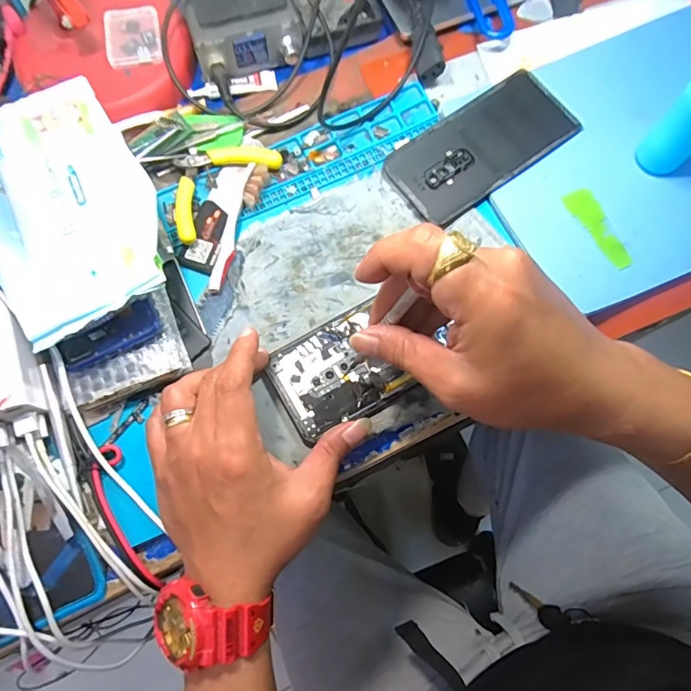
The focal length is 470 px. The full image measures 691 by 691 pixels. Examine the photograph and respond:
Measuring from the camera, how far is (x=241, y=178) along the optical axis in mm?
383

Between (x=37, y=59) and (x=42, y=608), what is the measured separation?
427mm

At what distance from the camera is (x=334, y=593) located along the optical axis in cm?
49.0

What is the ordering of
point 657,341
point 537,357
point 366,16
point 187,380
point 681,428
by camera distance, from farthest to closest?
point 657,341, point 366,16, point 187,380, point 681,428, point 537,357

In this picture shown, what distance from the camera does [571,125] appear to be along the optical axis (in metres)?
0.397

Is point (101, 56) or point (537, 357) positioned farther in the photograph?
point (101, 56)

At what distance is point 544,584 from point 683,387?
1.145 feet

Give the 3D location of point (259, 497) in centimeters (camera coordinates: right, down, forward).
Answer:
(-5.0, 8.9, 26.7)

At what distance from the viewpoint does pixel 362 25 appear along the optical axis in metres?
0.427

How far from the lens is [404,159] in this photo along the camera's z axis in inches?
15.00

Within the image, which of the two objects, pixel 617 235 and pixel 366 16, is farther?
pixel 366 16

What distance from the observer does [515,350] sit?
0.210 m

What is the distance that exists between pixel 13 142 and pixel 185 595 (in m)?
0.329

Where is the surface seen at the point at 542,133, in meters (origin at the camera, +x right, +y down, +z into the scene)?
(0.158, -0.169, 0.397)

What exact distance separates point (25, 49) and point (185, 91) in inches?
5.45

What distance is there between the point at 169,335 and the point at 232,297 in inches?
2.15

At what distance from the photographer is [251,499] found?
0.265m

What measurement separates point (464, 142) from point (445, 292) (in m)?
0.235

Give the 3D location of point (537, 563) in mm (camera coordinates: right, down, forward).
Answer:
(213, 243, 511)

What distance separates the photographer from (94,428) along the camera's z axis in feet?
1.062

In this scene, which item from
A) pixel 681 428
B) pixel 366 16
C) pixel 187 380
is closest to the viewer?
pixel 681 428

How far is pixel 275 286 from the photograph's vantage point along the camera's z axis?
360 mm

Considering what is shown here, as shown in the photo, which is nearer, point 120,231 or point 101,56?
point 120,231
